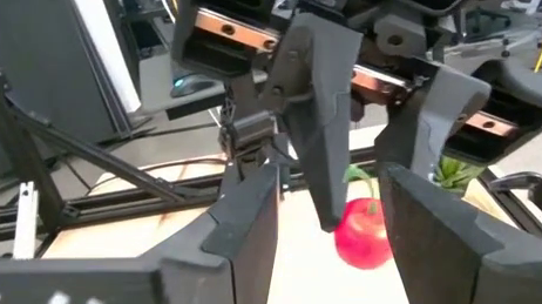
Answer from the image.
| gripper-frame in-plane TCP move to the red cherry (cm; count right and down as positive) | [1.1, 2.9] |
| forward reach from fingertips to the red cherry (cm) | 0.5 |
